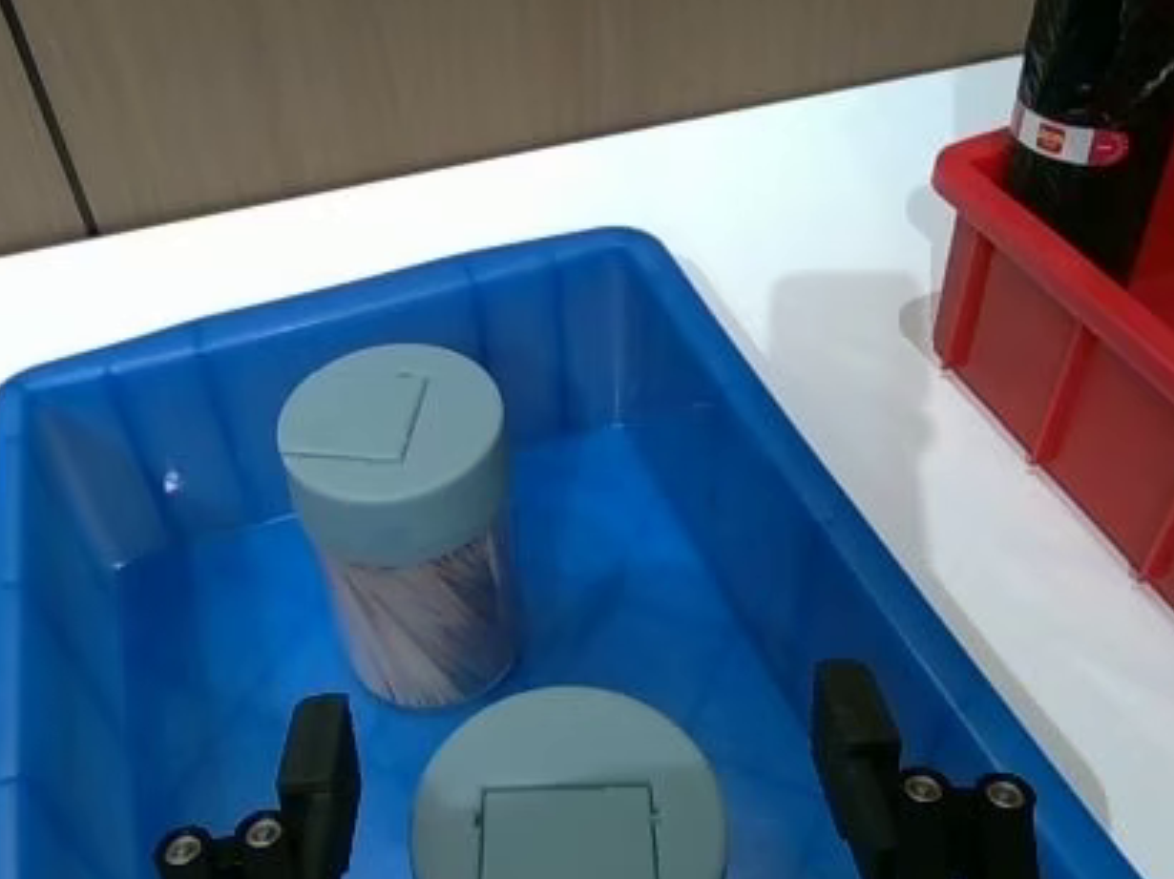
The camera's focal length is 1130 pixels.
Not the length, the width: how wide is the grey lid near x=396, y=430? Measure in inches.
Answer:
1.7 in.
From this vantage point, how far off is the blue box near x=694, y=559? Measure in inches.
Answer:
12.1 in.
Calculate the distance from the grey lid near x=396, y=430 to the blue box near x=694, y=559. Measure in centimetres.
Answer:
10.9 cm.
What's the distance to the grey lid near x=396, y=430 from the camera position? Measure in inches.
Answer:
9.3 in.
